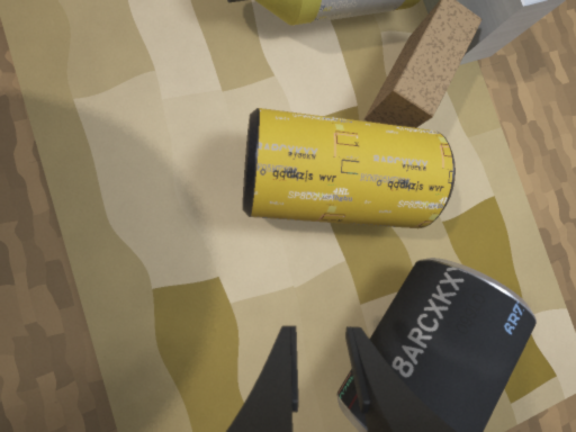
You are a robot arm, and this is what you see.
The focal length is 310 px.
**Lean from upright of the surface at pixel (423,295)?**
about 21°

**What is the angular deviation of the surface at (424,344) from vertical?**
about 43°

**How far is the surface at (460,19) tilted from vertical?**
about 90°

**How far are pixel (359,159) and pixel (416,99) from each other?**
about 7.1 centimeters

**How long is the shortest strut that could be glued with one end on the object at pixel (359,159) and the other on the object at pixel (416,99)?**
about 0.6 centimeters

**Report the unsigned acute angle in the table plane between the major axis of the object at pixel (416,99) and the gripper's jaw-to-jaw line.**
about 62°

